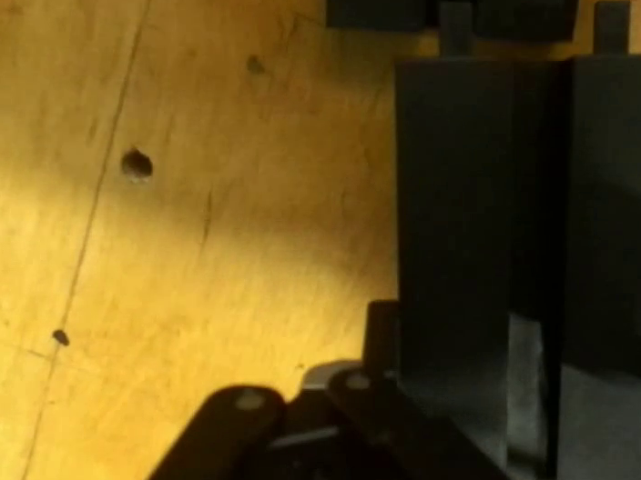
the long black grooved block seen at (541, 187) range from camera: 16 cm.
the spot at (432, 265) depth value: 15 cm.
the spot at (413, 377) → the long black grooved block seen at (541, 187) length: 6 cm.
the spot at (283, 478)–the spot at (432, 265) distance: 6 cm.
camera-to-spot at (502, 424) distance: 16 cm.
